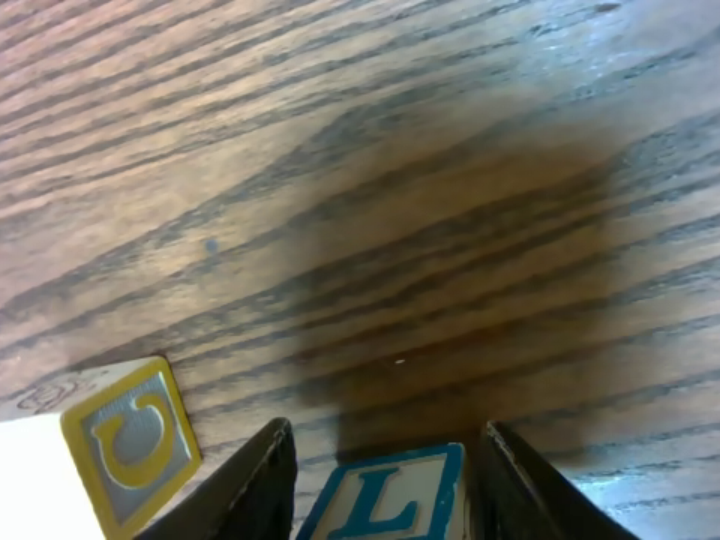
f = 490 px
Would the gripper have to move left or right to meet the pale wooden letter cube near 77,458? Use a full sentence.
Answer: The pale wooden letter cube near 77,458 lies to the gripper's left.
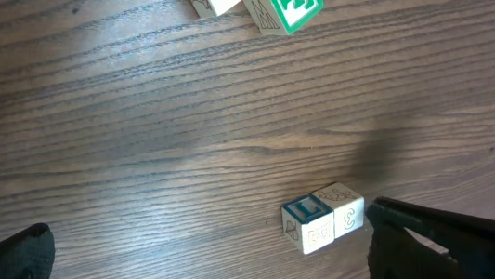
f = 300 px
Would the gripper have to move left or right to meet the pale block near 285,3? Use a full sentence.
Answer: The pale block near 285,3 lies to the gripper's right.
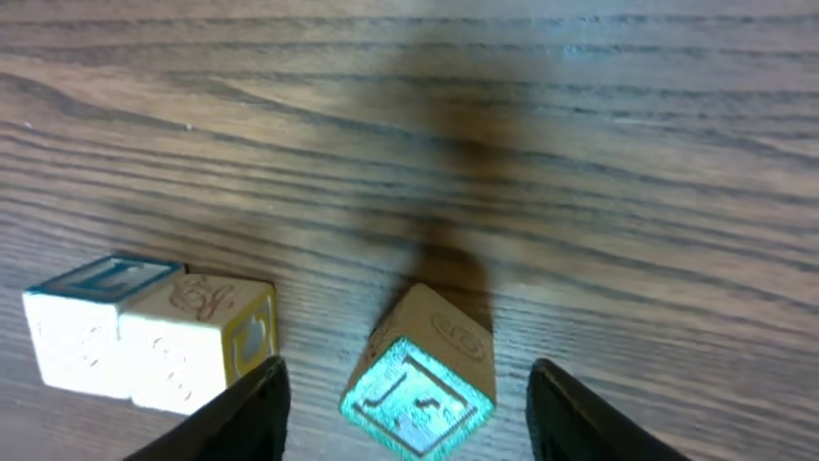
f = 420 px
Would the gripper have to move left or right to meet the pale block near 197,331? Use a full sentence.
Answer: The pale block near 197,331 lies to the gripper's left.
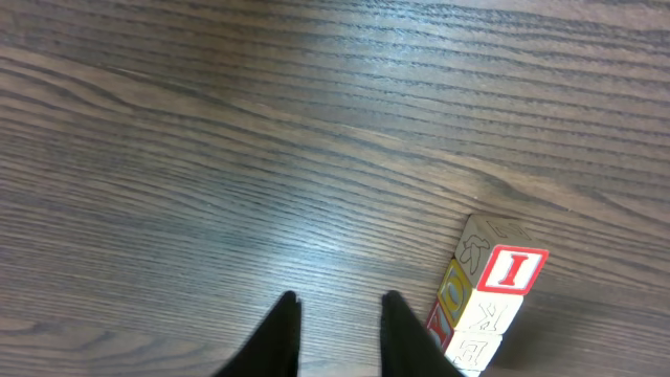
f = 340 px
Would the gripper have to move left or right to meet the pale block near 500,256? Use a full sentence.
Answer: The pale block near 500,256 lies to the gripper's right.
